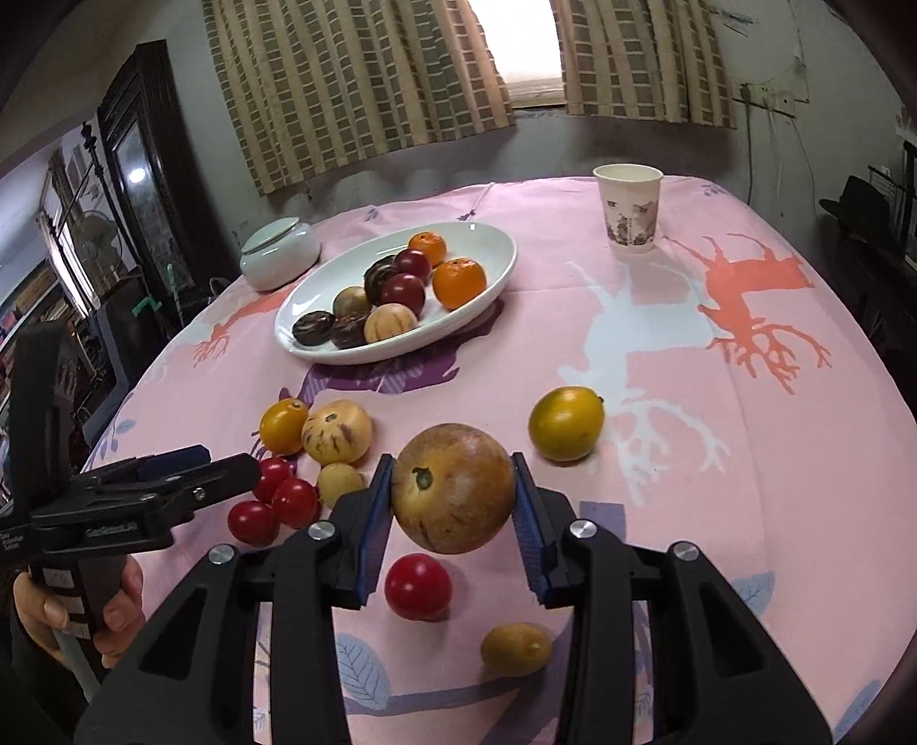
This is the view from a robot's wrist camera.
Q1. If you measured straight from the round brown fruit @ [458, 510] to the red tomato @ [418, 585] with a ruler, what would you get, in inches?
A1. approx. 2.5in

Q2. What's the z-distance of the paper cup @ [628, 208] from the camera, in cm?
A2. approx. 28.1cm

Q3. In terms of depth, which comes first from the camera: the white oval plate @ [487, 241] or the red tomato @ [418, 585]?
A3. the red tomato

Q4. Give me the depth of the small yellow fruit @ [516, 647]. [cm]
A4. approx. 10.4cm

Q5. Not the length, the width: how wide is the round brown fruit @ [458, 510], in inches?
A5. approx. 1.5in

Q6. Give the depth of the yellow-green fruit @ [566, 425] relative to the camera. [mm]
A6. approx. 166mm

